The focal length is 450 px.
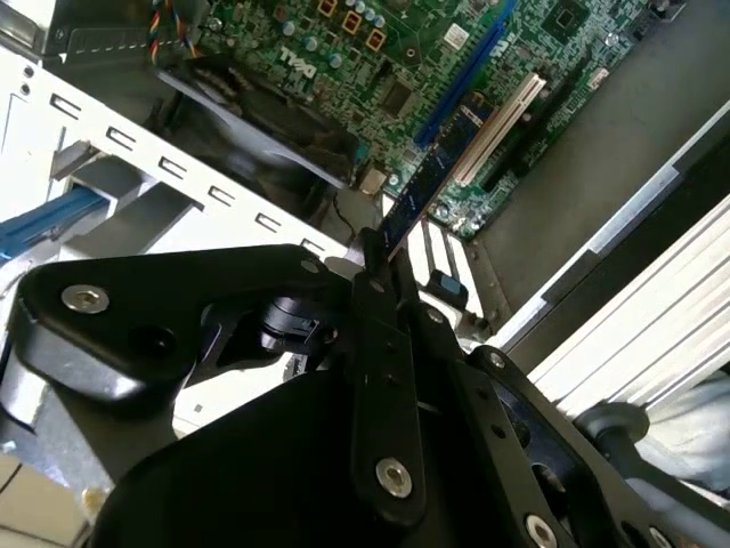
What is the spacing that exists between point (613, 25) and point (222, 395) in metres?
0.468

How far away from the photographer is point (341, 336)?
105 mm

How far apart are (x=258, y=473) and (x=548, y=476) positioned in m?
0.064

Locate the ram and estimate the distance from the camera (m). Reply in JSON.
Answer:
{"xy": [432, 182], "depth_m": 0.145}

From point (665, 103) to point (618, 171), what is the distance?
42mm

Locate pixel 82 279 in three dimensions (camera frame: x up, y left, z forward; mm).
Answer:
(-1, 47, 74)

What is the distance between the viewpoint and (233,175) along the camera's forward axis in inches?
7.51

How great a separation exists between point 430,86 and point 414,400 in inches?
10.88

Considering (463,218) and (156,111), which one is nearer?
(156,111)

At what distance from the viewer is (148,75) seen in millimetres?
249

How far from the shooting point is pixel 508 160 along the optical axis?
0.330 m

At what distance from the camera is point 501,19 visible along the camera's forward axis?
28.7 centimetres

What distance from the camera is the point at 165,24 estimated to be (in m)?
0.247

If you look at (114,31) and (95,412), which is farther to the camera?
(114,31)

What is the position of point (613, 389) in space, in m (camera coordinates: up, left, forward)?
(-0.120, -0.256, 0.459)

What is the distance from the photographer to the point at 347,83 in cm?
31.1

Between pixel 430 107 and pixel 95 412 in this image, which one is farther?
pixel 430 107

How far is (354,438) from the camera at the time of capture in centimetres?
6.6
